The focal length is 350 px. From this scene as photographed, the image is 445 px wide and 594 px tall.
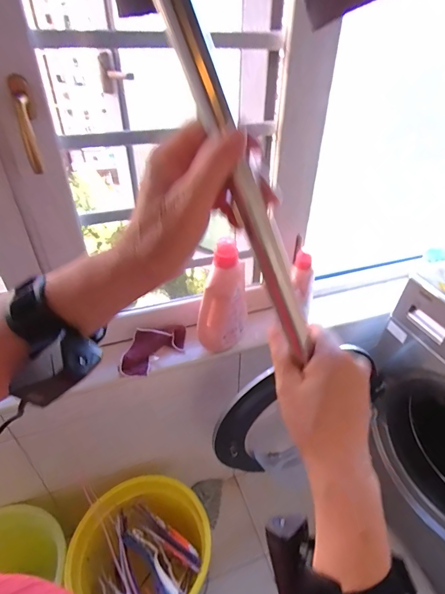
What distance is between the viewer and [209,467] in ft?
4.27

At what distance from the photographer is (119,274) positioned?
0.798ft

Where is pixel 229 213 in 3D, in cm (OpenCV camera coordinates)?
(0.5, -6.9, 28.5)

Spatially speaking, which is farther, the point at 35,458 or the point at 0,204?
the point at 35,458

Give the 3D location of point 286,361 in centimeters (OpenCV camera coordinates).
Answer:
(5.4, 5.4, 29.0)

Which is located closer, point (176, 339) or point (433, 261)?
point (176, 339)

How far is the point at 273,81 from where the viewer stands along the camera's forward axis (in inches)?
31.39

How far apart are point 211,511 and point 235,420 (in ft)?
2.09

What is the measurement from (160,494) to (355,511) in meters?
0.90

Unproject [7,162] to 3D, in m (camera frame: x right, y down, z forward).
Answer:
(-0.420, -0.263, 0.679)

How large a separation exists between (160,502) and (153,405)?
27.3cm

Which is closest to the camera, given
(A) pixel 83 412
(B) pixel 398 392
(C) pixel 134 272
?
(C) pixel 134 272

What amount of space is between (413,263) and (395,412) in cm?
49.0

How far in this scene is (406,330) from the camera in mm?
896

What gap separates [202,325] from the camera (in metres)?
0.87

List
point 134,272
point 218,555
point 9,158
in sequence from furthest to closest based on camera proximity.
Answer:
point 218,555
point 9,158
point 134,272

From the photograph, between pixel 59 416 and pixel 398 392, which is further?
pixel 398 392

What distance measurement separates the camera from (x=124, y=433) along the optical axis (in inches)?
39.90

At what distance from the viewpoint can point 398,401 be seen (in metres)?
1.06

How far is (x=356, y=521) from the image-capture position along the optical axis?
230 millimetres

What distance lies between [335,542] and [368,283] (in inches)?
41.93

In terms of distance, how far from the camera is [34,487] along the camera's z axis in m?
0.98

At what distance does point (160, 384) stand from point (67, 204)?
0.52 m
